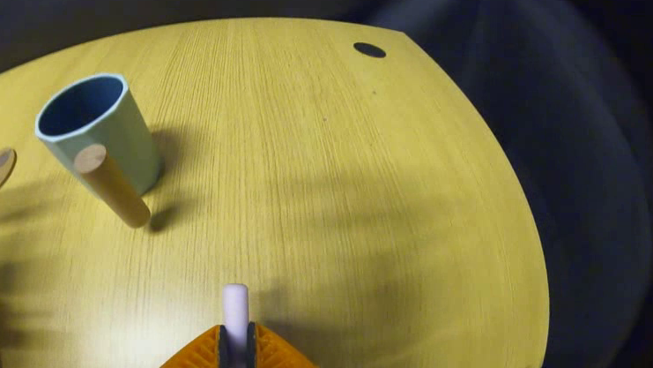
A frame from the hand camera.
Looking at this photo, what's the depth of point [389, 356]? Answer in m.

It's roughly 0.176 metres from the lens.

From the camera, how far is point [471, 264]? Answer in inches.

About 9.4 inches from the camera.

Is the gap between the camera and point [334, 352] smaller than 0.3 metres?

Yes

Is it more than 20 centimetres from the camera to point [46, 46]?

Yes

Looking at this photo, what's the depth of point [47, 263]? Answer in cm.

Roughly 14.3 centimetres from the viewpoint.

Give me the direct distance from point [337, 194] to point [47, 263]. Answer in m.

~0.270 metres

